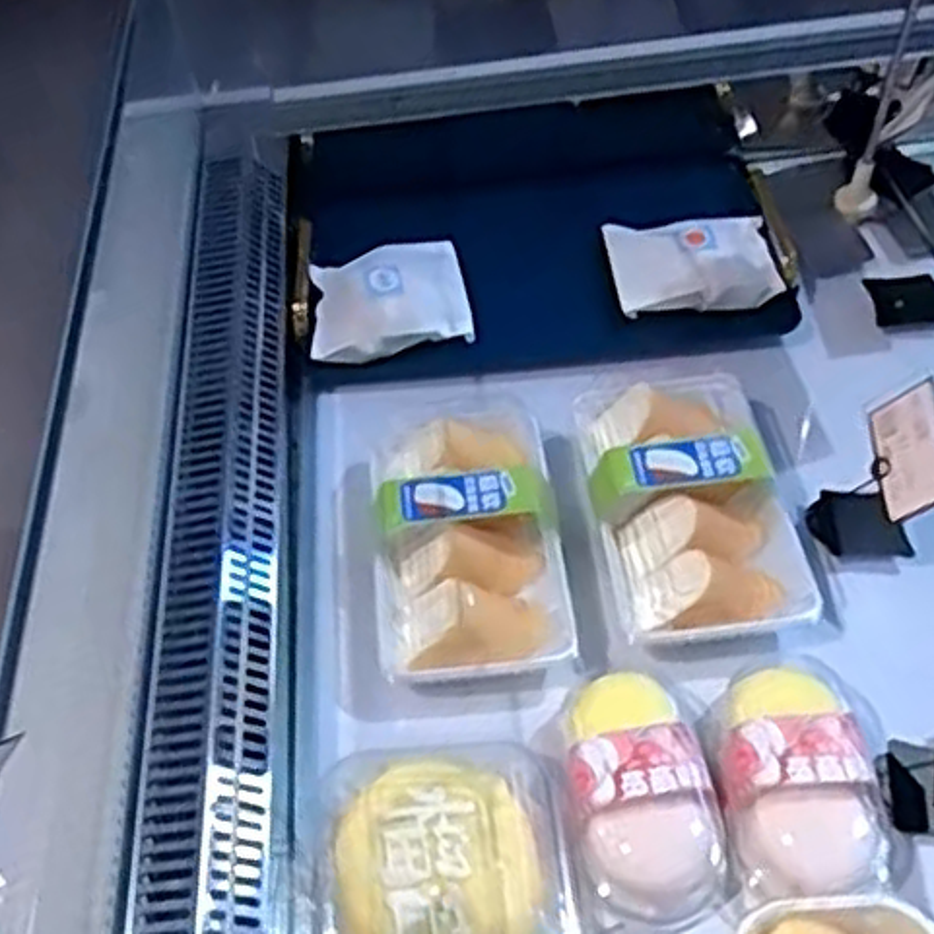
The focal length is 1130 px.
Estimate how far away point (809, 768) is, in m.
0.629
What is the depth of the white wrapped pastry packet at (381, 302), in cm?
93.6
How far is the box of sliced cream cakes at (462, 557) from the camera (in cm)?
78.0
